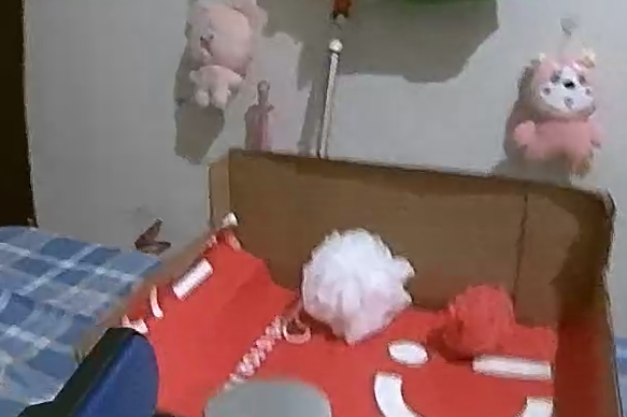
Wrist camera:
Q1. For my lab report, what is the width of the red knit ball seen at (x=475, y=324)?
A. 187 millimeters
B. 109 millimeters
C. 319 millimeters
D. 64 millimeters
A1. D. 64 millimeters

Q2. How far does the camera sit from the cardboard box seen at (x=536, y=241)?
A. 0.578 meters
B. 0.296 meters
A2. A. 0.578 meters

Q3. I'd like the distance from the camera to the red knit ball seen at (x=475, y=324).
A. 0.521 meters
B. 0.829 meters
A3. A. 0.521 meters

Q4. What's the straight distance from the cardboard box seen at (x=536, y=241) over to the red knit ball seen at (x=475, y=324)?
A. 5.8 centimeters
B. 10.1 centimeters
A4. B. 10.1 centimeters

